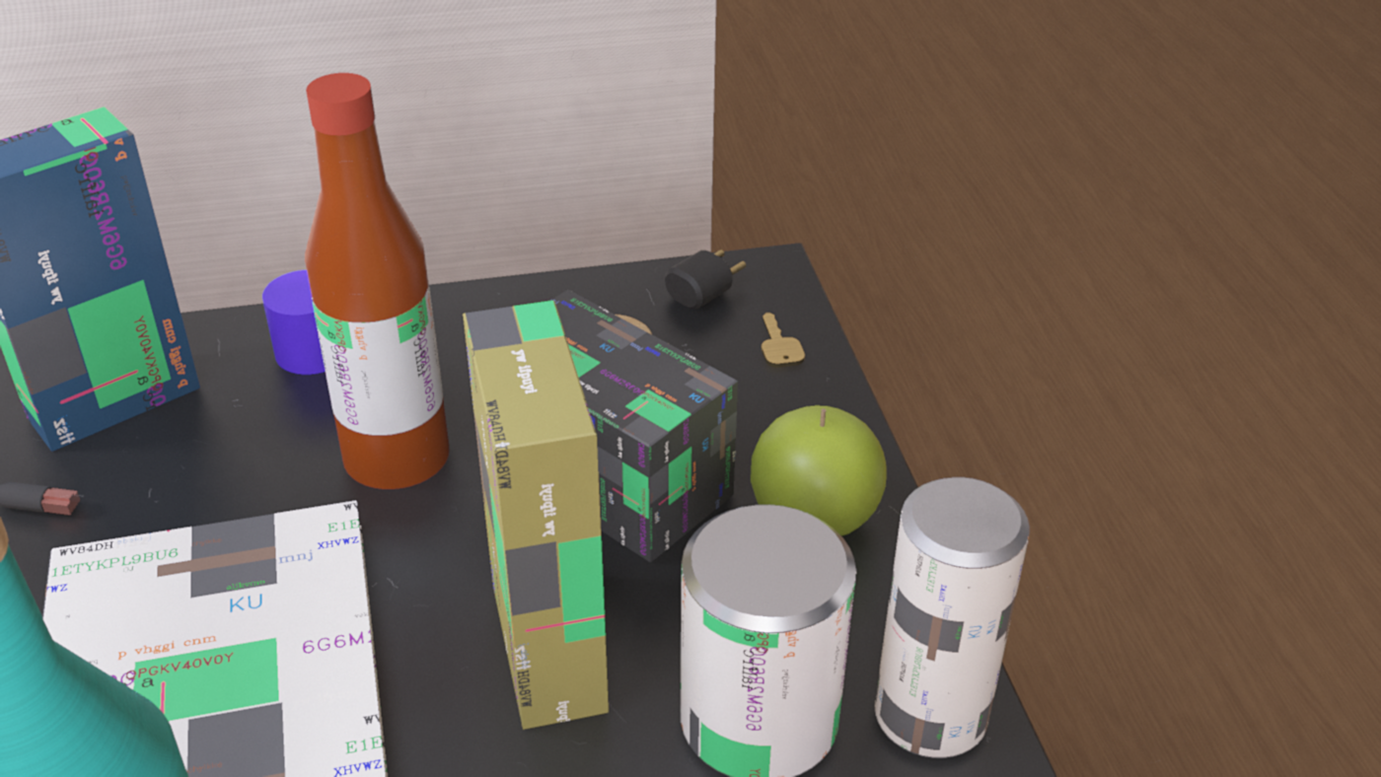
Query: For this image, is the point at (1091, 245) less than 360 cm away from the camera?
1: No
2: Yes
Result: 2
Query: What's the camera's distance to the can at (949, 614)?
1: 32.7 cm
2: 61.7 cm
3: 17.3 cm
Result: 2
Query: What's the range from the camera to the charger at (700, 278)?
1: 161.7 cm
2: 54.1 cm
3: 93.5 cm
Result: 3
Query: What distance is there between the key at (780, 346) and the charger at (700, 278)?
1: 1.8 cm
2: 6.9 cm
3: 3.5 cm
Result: 2
